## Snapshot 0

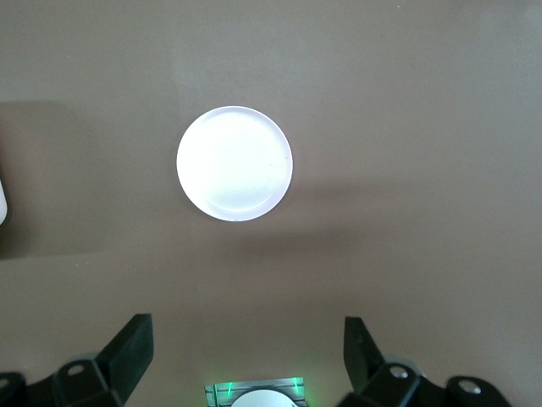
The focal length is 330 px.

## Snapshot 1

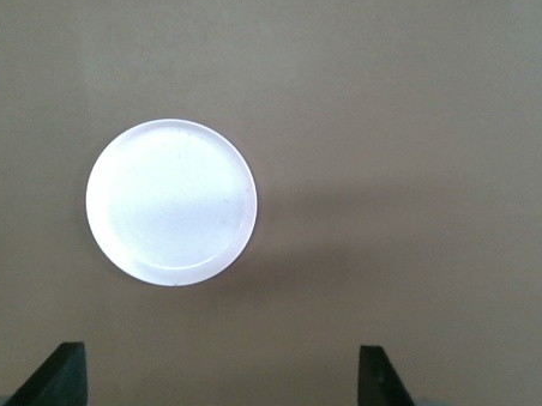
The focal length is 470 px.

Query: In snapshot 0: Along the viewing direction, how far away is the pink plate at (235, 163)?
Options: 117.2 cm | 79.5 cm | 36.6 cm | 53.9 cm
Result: 53.9 cm
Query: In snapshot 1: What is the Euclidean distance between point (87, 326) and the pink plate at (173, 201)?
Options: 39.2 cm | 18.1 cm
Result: 18.1 cm
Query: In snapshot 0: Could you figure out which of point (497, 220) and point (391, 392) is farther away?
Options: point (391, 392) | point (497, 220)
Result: point (497, 220)
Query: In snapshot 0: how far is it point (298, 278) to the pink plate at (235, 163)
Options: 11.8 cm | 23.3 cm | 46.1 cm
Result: 23.3 cm
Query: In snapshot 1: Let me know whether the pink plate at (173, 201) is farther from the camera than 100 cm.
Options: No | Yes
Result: No
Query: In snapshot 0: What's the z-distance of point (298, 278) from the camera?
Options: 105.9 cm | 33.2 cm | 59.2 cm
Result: 59.2 cm
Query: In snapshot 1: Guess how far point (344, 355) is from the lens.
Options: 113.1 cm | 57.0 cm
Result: 57.0 cm
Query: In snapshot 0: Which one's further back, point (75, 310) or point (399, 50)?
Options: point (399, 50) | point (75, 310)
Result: point (75, 310)
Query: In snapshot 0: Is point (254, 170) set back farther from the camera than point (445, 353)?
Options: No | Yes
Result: No
